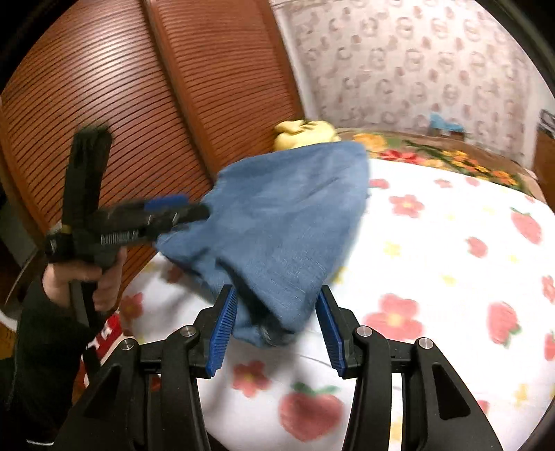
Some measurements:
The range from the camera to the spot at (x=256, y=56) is 84.8 cm.
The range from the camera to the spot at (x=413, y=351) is 6.5 cm.
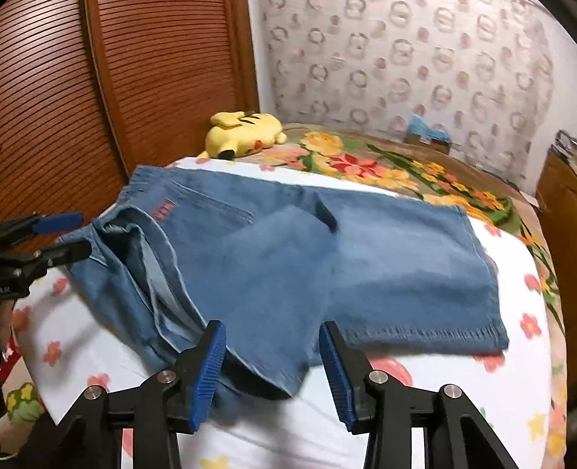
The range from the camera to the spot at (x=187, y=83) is 94.0 cm.
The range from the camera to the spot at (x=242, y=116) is 117.7 cm.
